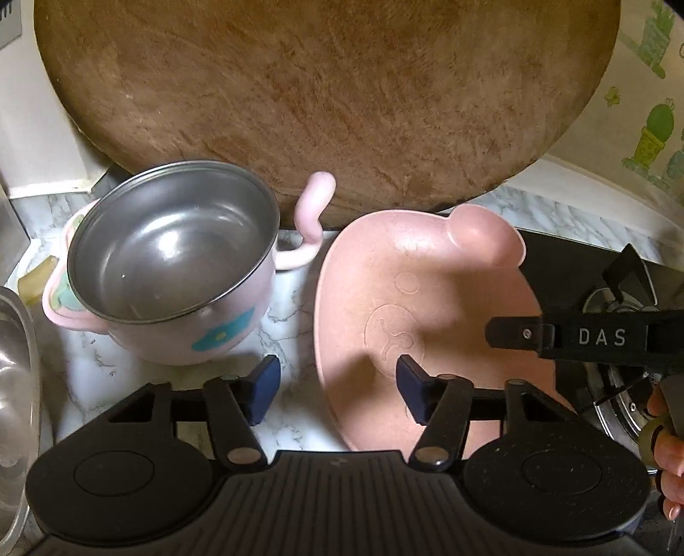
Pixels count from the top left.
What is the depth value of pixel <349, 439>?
Its depth is about 0.143 m.

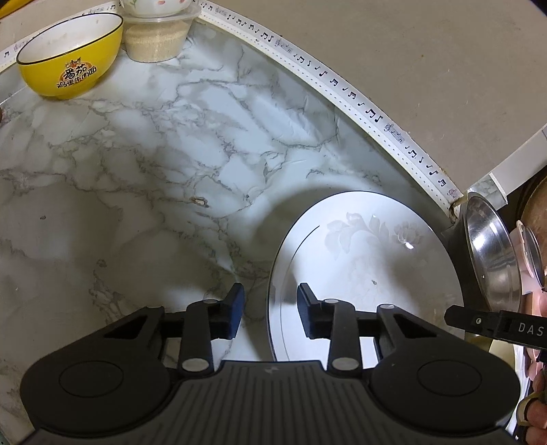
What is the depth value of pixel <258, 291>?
Its depth is about 0.186 m.

